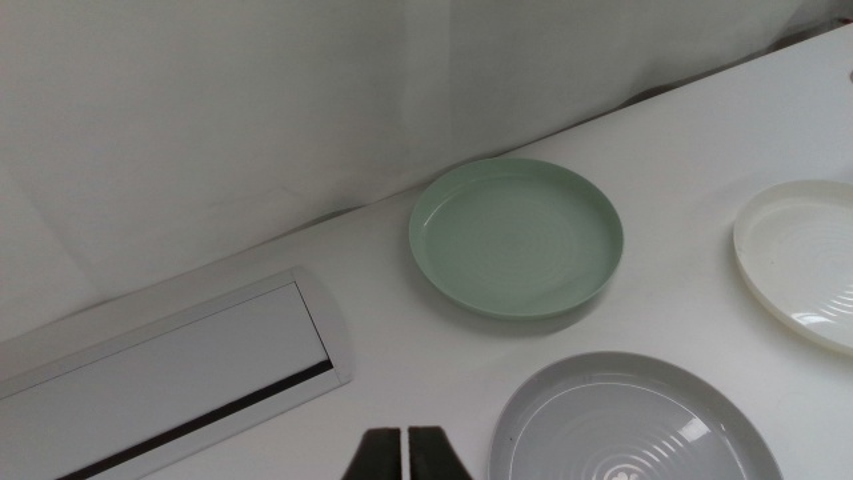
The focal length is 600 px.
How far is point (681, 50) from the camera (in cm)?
65.6
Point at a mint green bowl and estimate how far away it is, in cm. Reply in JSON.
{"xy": [516, 240], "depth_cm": 54.8}
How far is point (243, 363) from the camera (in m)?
0.492
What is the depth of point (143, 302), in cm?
53.1
